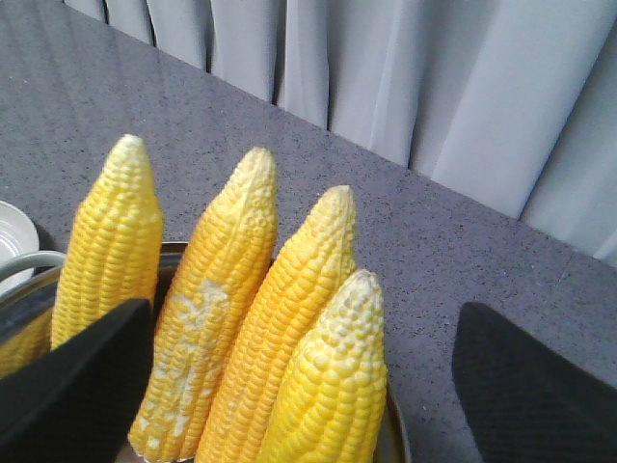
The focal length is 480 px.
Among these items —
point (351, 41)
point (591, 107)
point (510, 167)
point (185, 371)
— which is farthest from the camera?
point (351, 41)

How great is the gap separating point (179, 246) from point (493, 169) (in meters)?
0.33

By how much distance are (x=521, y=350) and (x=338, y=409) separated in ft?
0.33

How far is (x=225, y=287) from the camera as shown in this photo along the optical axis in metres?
0.23

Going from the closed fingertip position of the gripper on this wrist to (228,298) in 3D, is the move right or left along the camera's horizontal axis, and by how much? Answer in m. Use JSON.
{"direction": "left", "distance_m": 0.039}

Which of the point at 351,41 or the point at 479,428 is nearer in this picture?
the point at 479,428

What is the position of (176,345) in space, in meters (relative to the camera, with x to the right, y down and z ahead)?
(-0.066, 0.065, 0.242)

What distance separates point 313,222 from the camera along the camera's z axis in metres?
0.21

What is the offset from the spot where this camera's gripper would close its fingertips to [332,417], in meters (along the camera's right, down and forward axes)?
(0.009, 0.044, 0.056)

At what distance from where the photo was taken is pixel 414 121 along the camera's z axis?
0.51m

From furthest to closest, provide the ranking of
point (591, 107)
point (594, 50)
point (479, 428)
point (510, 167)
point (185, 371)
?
point (510, 167) > point (591, 107) > point (594, 50) > point (185, 371) > point (479, 428)

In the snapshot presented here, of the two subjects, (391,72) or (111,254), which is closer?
(111,254)

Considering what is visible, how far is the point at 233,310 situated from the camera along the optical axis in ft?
0.79

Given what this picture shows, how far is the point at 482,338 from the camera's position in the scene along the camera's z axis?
0.10 metres

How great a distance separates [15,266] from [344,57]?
0.40 m

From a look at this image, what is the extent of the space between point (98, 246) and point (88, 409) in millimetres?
140

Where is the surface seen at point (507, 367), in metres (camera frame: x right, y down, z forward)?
(0.039, 0.029, 0.094)

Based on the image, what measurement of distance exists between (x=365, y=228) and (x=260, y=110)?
0.24 m

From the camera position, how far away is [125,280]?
0.726 ft

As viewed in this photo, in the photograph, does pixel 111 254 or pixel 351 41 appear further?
pixel 351 41

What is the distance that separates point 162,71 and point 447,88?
418 millimetres

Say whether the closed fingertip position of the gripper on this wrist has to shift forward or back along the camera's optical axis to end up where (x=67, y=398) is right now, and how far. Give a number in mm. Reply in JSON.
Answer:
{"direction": "back", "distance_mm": 43}

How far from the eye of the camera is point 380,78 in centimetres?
51.2

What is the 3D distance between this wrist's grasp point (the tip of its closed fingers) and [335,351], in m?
0.06

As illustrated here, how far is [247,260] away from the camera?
9.19 inches

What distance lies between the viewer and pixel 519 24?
0.38 metres

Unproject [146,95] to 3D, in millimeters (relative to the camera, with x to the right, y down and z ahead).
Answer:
(-217, -165, 646)
